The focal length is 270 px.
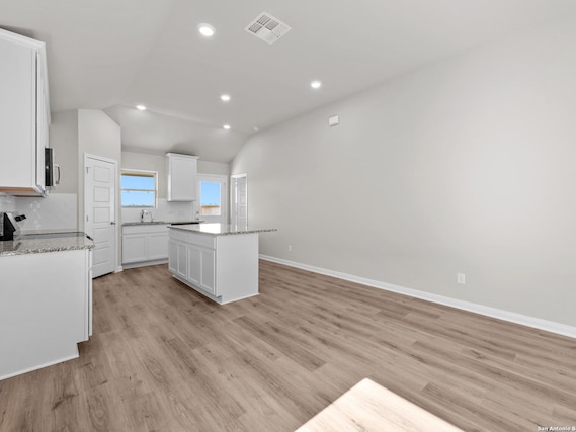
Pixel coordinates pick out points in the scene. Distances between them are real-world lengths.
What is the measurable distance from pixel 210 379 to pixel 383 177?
3.38 metres

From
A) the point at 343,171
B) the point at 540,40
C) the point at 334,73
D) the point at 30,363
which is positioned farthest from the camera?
the point at 343,171

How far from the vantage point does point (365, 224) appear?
423cm

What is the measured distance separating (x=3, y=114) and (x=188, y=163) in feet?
15.8

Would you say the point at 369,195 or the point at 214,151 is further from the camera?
the point at 214,151

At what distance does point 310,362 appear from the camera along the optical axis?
2.13m

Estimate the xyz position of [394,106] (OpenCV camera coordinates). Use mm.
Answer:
(1575, -1608, 3831)

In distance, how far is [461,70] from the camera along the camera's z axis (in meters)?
3.14

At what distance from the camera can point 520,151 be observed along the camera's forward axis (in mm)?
2722

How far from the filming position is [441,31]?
2797 millimetres

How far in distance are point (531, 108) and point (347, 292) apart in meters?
3.05

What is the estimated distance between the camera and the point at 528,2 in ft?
7.72

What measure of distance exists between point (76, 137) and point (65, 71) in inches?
64.5

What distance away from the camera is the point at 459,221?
3179mm

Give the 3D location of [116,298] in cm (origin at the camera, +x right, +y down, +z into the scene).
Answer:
(-233, 114, 376)

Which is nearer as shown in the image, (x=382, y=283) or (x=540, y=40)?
(x=540, y=40)

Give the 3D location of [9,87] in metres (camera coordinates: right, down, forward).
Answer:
(-2.04, -0.95, 2.07)

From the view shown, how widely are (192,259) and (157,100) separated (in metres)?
2.95

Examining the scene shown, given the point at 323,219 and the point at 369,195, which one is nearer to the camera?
the point at 369,195

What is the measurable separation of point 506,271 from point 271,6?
3.68 m

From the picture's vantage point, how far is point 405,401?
1660 millimetres

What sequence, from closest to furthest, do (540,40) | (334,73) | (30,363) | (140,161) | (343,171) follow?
(30,363) → (540,40) → (334,73) → (343,171) → (140,161)

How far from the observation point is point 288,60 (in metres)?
3.47
